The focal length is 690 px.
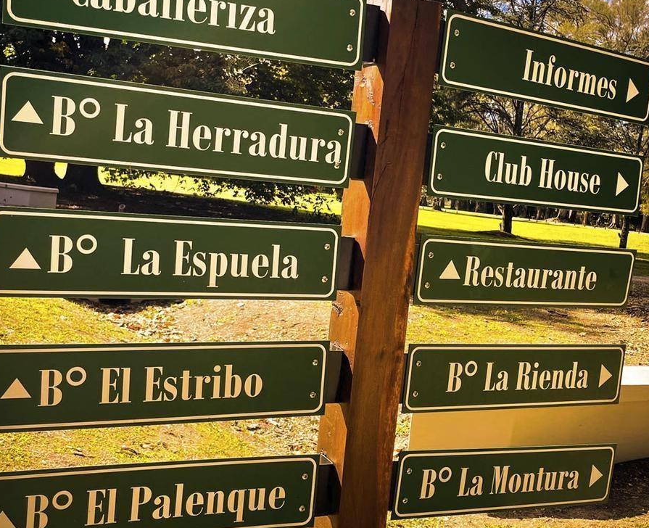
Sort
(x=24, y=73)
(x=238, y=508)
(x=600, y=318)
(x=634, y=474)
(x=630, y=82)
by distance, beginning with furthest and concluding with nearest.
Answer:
(x=600, y=318)
(x=634, y=474)
(x=630, y=82)
(x=238, y=508)
(x=24, y=73)

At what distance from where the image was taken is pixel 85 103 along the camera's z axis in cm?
213

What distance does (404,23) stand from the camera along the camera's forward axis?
2.37 m

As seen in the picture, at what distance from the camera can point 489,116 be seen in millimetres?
28671

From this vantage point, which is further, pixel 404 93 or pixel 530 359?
pixel 530 359

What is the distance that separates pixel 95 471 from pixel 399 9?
73.7 inches

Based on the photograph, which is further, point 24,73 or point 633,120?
point 633,120

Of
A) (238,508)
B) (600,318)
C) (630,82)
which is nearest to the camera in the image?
(238,508)

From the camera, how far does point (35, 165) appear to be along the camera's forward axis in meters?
19.4

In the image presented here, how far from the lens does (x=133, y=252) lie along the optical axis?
2232 millimetres

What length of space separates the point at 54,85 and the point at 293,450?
184 inches

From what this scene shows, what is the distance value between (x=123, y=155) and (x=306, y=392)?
103 centimetres

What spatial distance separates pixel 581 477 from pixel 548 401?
379mm

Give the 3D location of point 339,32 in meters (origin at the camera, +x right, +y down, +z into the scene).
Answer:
(0.05, -0.80, 2.36)

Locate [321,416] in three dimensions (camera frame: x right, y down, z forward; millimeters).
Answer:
(-11, 581, 2626)

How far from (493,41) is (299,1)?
0.79 metres

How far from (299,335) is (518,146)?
618 centimetres

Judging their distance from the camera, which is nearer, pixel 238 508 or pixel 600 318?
pixel 238 508

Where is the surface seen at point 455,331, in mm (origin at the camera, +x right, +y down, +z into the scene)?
(1979, 1017, 10477)

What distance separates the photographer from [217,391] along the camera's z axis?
2.38m

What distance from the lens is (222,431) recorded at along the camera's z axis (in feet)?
20.3

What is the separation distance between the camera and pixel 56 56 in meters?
15.9

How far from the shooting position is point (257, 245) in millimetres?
2367
